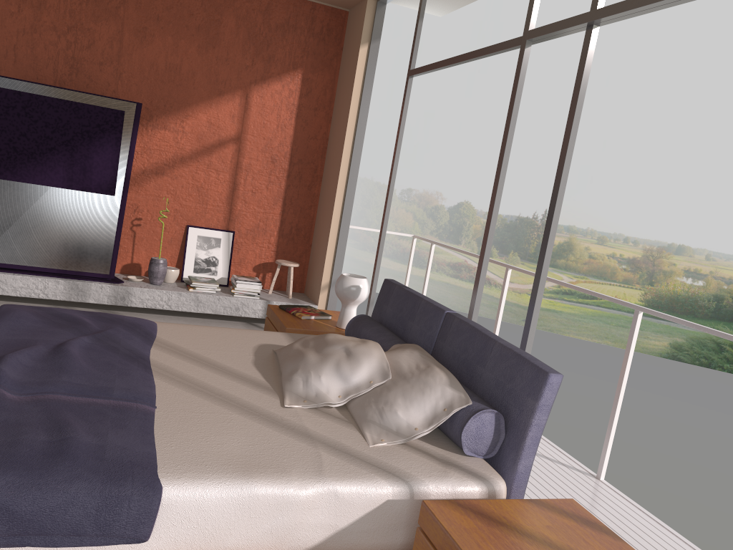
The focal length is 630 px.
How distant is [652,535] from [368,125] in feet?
71.2

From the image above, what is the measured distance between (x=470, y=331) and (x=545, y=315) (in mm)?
19980

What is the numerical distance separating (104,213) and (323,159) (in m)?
2.18

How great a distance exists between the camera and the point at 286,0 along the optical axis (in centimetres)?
608

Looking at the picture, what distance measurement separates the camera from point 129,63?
575 centimetres

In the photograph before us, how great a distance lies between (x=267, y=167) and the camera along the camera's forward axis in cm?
632

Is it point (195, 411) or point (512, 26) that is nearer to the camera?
point (195, 411)

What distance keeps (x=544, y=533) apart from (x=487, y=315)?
69.1 feet

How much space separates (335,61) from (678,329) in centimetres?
1795

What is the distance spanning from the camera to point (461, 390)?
2426 millimetres

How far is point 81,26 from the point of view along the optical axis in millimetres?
5569

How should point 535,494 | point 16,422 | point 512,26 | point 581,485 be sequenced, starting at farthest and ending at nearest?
point 512,26 > point 581,485 > point 535,494 > point 16,422

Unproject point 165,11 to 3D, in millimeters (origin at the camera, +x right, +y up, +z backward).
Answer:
(-1824, 2396, -5765)

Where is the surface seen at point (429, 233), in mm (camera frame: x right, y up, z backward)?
(2302, 1522, -23070)

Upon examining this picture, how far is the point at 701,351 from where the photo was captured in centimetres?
2028

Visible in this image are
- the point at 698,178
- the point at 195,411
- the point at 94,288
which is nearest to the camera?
the point at 195,411

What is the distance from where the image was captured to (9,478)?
1624 mm

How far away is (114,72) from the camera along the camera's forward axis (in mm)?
5719

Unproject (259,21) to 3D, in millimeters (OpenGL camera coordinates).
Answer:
(-1018, 2408, -6041)

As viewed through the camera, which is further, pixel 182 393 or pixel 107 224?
pixel 107 224

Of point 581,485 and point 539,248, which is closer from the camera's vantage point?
point 581,485

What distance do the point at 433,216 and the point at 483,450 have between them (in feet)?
68.7

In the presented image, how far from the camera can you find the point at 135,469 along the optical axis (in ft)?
5.88
